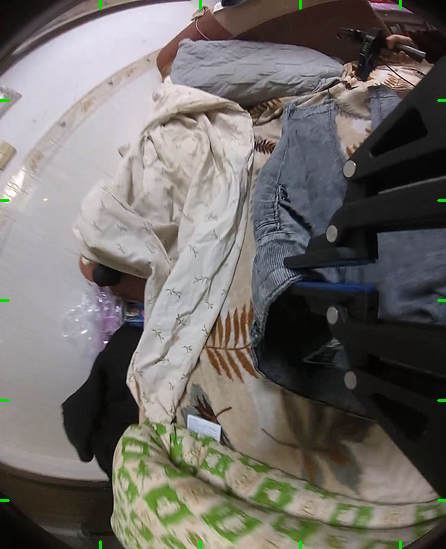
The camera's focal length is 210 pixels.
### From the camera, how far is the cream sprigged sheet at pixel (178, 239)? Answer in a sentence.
The depth is 16.5 in.

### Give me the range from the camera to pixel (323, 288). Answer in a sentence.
Pixel (323, 288) sits about 3.4 in away.

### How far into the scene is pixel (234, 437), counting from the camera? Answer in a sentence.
It's roughly 9.0 in from the lens.

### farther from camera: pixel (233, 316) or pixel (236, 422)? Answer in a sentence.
That would be pixel (233, 316).

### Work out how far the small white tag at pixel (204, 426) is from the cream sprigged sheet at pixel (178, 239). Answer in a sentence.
I'd say 13.8 in.

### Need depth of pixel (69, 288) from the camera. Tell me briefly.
20.0 in from the camera.

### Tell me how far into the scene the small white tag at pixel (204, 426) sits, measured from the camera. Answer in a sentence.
The camera is 10.1 in from the small white tag at pixel (204, 426).

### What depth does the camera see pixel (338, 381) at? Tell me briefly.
Close to 7.2 in.

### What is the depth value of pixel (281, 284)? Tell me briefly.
Close to 4.5 in.

